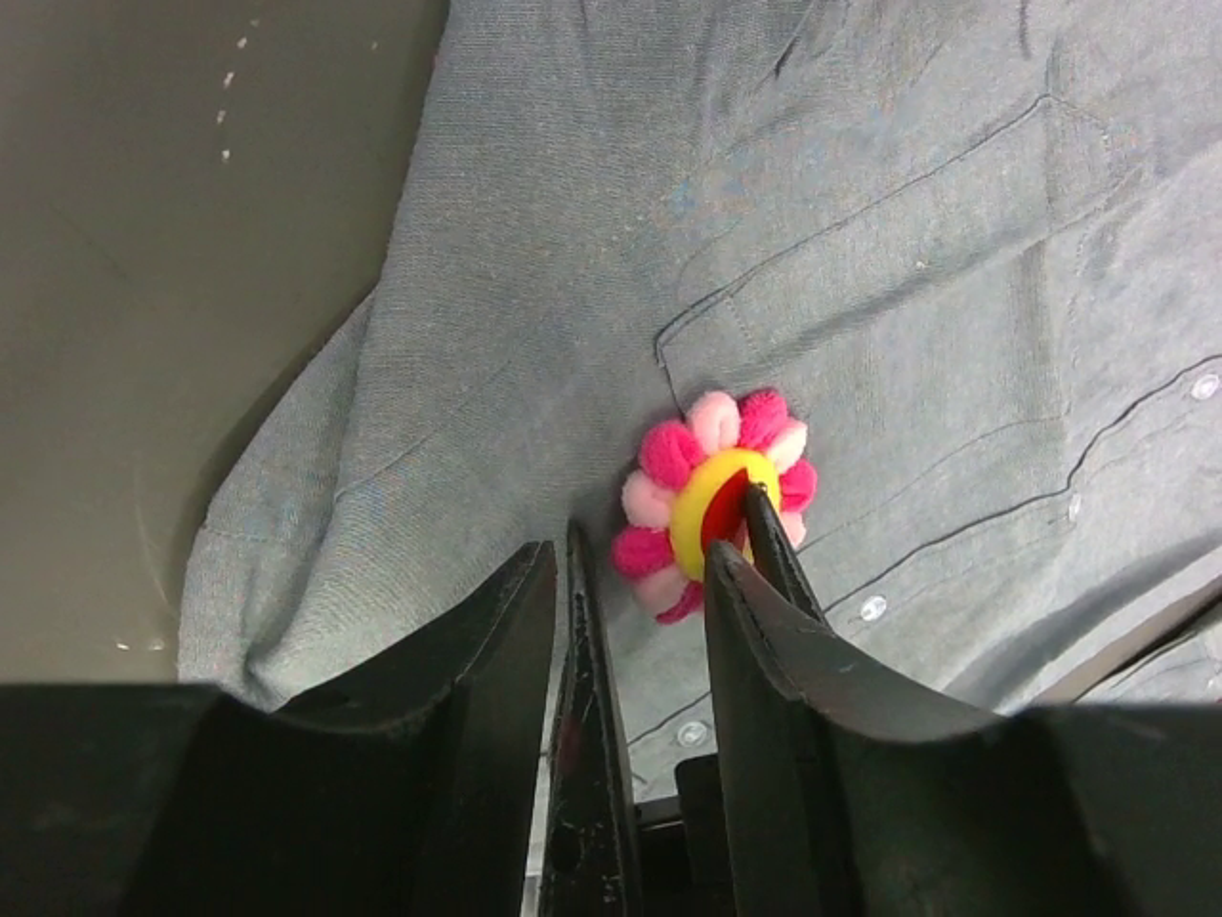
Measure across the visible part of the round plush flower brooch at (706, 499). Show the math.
True size ≈ 6.8 cm
Opposite edges: (613, 563), (807, 431)
Size in pixels = √((807 - 613)² + (563 - 431)²) = 235 px
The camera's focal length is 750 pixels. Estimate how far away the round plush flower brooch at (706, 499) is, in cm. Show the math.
Distance from the camera = focal length · true size / size in pixels = 750 · 6.8 / 235 = 21.7 cm
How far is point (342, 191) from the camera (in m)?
0.14
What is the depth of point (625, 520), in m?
0.21
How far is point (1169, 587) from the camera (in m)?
0.41
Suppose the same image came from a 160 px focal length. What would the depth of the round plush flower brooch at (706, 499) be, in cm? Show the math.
Distance from the camera = focal length · true size / size in pixels = 160 · 6.8 / 235 = 4.6 cm
